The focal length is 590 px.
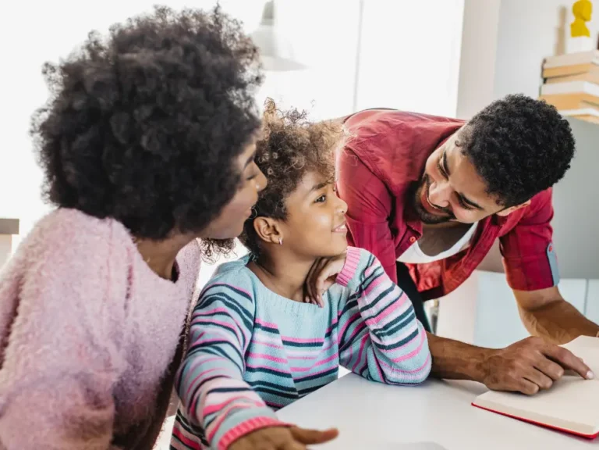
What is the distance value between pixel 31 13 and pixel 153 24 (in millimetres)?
1151

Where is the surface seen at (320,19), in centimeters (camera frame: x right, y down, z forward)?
(8, -77, 220)

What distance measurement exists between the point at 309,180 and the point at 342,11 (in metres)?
1.56

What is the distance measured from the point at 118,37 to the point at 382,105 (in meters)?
1.84

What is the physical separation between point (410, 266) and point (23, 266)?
116cm

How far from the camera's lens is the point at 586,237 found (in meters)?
2.02

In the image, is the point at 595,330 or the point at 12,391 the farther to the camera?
the point at 595,330

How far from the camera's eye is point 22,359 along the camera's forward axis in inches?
21.0

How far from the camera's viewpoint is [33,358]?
53 centimetres

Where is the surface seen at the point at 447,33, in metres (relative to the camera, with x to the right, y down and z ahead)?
(0.62, -0.80, 2.43)

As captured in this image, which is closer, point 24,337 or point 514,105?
point 24,337

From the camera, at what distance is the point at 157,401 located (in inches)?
28.4

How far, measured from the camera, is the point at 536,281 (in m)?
1.42

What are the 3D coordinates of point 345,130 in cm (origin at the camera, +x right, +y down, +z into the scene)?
(9, -18, 111)

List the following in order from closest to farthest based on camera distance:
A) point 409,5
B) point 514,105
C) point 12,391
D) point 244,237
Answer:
point 12,391 < point 244,237 < point 514,105 < point 409,5

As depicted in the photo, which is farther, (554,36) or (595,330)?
(554,36)

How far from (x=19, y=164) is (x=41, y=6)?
0.42m

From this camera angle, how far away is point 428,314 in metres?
2.18

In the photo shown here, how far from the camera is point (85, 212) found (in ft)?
1.96

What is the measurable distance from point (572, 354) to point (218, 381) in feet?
1.77

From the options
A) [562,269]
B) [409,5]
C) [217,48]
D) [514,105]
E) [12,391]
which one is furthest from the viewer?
[409,5]

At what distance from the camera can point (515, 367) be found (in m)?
0.79

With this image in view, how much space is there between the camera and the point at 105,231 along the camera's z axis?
1.92ft
